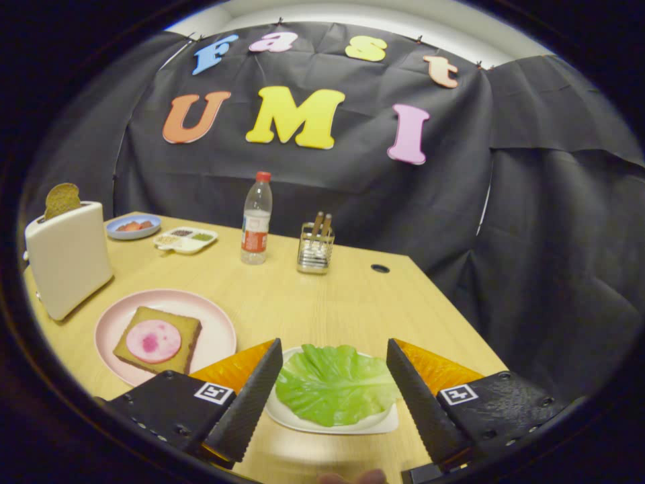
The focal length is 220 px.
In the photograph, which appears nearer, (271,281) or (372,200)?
(271,281)

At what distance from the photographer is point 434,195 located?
0.788 meters

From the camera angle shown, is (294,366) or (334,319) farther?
(334,319)

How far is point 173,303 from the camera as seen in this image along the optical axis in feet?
0.883

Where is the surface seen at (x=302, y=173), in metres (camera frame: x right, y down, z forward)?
(-0.082, -0.298, 0.780)

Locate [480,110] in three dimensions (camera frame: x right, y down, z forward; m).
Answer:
(0.708, -0.724, 0.604)

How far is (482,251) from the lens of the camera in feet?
2.393

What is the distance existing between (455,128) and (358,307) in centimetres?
91.7

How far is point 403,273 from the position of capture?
59.2 centimetres

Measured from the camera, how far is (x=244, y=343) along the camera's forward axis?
0.257 metres

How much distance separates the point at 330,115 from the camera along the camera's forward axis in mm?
710

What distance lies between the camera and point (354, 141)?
743mm

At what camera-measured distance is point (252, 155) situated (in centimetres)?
75.0

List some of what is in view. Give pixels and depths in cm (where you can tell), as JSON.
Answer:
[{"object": "toaster", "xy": [68, 259]}, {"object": "wooden table", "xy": [325, 295], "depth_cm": 42.3}]

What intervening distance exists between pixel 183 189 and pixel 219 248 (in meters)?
0.461

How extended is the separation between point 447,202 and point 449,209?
0.034 m

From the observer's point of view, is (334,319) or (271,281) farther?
(271,281)

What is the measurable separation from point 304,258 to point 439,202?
64.3 centimetres
